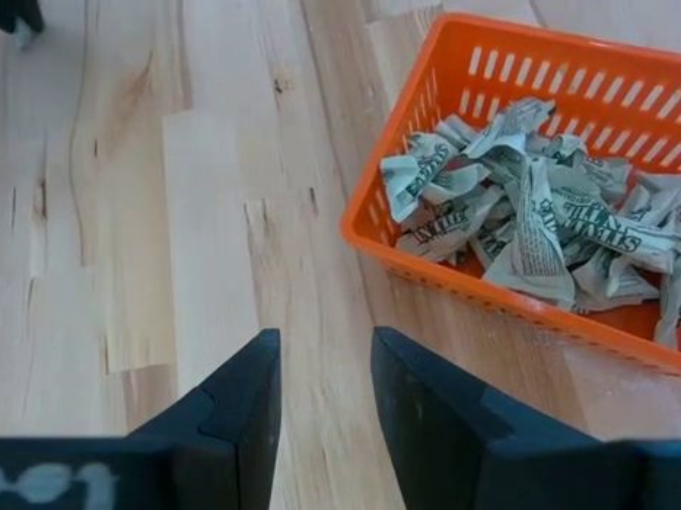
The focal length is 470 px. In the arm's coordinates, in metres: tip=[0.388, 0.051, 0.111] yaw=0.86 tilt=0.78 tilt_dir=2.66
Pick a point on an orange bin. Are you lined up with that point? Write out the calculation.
Orange bin: at (655, 104)
Where the gripper would land, going straight down: (367, 406)
Offset right in the image ~ 0.126 m
Offset up in the image ~ 0.108 m
Image right, in the arm's axes = (cos(yaw), sin(yaw)) = (cos(0.86), sin(0.86)) = (0.652, 0.758)
Image up, in the arm's axes = (-sin(yaw), cos(yaw)) = (-0.758, 0.652)
Move = offset right * image right + offset up * image up = 0.126 * (0.652, 0.758) + 0.108 * (-0.758, 0.652) = (0.000, 0.166) m
New position = tip + move = (0.388, 0.051) + (0.000, 0.166) = (0.388, 0.217) m
Distance to move = sqrt(0.000**2 + 0.166**2) = 0.166 m
Lined up (within 0.02 m)? 0.166 >= 0.02, so no
